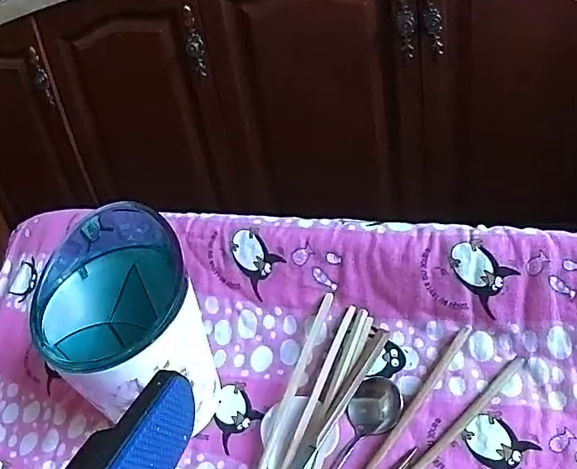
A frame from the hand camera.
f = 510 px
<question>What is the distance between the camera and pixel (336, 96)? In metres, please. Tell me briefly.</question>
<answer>Approximately 0.943 metres.</answer>
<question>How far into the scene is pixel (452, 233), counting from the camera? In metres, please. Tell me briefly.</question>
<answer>Approximately 0.395 metres.</answer>
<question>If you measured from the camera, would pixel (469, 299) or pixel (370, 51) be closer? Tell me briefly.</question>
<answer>That's pixel (469, 299).</answer>
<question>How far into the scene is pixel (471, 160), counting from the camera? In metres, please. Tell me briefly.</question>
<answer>It's 0.961 metres away.</answer>
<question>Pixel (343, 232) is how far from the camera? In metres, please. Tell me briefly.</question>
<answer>About 0.425 metres.</answer>
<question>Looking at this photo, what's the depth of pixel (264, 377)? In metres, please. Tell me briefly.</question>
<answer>Looks like 0.388 metres.</answer>
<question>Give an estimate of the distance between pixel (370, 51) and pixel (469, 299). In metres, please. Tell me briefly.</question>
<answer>Around 0.628 metres.</answer>
